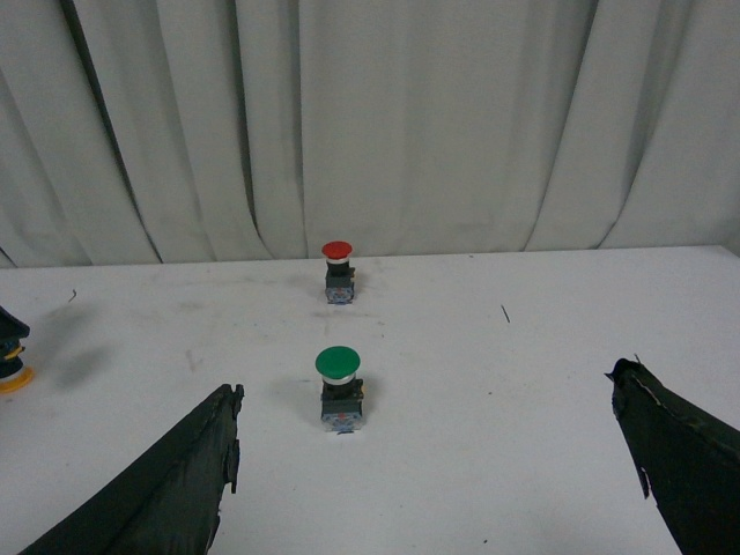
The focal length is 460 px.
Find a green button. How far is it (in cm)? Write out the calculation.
Position in the image: (338, 363)
Edge pixels: (316, 362), (359, 362)
Size in the image = 359 - 316 = 43 px
Real size ≈ 3.7 cm
Distance from the camera = focal length · real size / size in the image = 460 · 3.7 / 43 = 39.6 cm
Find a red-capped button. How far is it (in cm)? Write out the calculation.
Position in the image: (338, 249)
Edge pixels: (322, 250), (352, 250)
Size in the image = 352 - 322 = 30 px
Real size ≈ 3.8 cm
Distance from the camera = focal length · real size / size in the image = 460 · 3.8 / 30 = 58.3 cm
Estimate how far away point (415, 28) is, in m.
0.522
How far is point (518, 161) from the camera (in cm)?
61.7
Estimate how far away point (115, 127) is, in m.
0.574
